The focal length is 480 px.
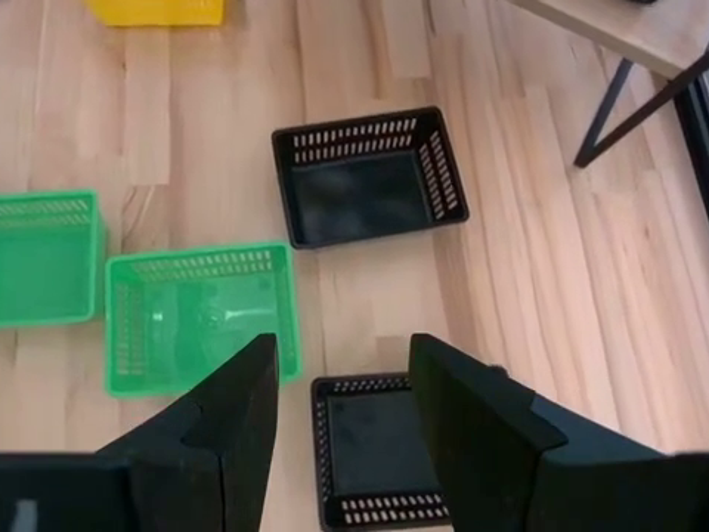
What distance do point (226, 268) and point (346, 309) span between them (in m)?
0.115

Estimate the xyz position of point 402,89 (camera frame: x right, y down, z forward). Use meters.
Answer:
(0.049, -0.185, 0.507)

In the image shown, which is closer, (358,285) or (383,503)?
(383,503)

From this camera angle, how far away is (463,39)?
53.2 cm

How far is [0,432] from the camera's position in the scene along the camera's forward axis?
0.376m

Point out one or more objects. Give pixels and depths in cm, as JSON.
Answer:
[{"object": "black table basket", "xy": [375, 442], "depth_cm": 41.2}]

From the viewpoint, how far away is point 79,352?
0.401m

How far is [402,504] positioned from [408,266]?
204mm

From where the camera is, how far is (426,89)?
1.675 feet

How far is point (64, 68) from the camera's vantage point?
46.8 cm

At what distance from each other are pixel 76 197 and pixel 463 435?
1.328 feet

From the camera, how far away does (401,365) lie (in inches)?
17.11

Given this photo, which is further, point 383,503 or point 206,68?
point 206,68

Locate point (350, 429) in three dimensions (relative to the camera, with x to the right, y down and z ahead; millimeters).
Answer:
(-4, 141, 411)

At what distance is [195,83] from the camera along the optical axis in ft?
1.578

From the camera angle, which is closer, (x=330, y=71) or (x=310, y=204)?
(x=310, y=204)

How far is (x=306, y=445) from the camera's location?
16.00 inches

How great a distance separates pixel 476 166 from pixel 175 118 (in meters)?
0.308
